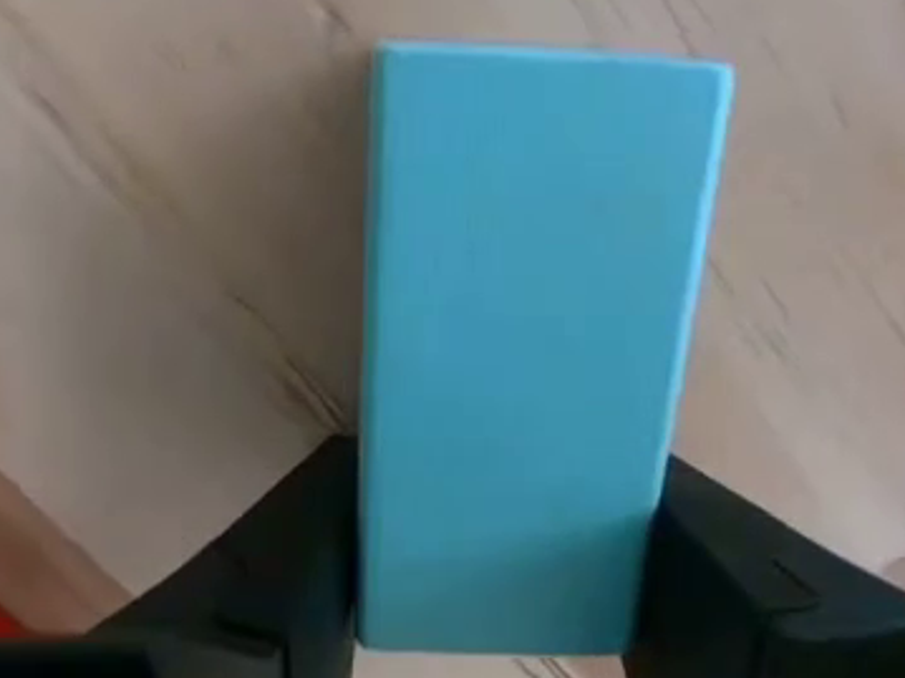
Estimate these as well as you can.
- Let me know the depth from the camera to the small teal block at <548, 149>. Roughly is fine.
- 7 cm
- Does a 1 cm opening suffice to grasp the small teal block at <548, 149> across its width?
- no
